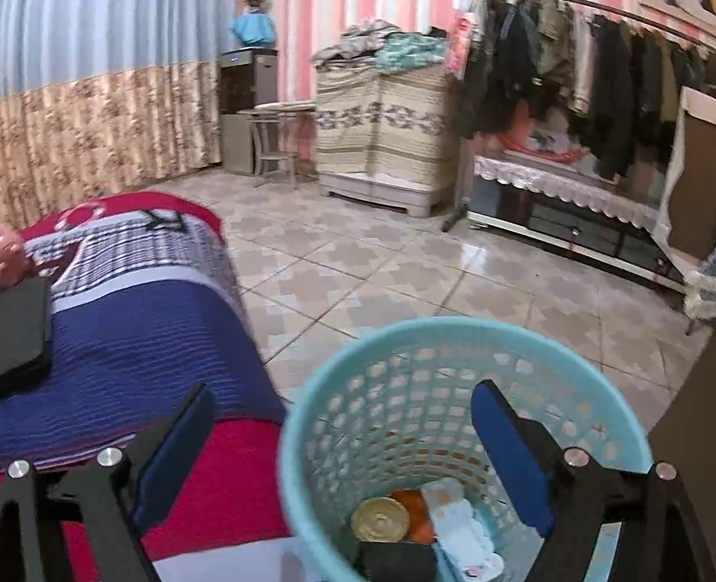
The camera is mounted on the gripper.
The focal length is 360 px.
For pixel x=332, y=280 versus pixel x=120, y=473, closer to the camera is pixel x=120, y=473.
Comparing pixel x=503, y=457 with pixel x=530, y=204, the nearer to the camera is pixel x=503, y=457.
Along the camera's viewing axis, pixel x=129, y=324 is 250 mm out.
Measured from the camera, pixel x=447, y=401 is 327 mm away.
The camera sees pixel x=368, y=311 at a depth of 1167 mm.
